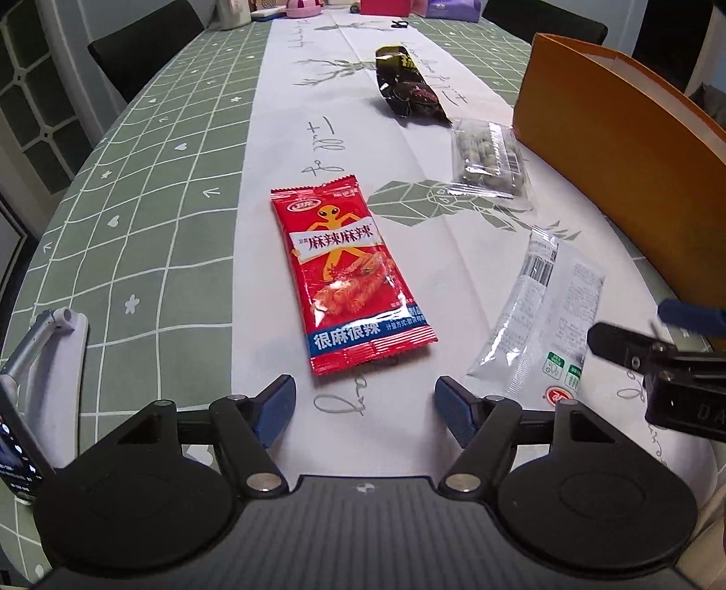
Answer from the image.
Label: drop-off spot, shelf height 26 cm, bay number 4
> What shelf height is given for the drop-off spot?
26 cm
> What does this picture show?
A robot gripper is over a table with a green and white cloth, where several snack packets lie near an open orange-brown box.
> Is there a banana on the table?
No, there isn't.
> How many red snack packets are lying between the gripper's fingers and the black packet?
There is one red snack packet.
> Which is at a greater distance from the camera, the white snack packet at column 540, row 313 or the point at column 159, row 191?
point at column 159, row 191
> Please report the distance between the lens and the red snack packet at column 347, row 277. [centimetres]
18.2
